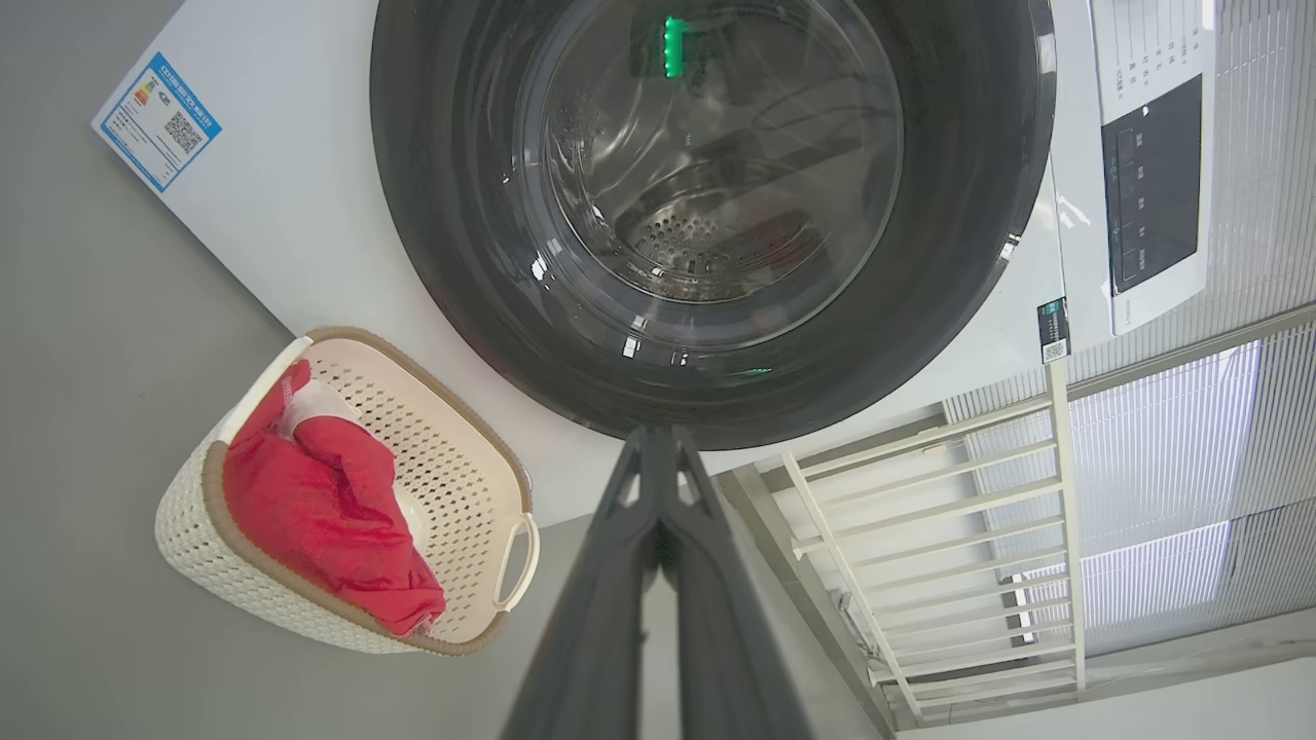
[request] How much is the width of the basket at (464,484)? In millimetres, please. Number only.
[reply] 313
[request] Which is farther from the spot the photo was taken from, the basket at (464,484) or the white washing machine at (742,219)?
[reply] basket
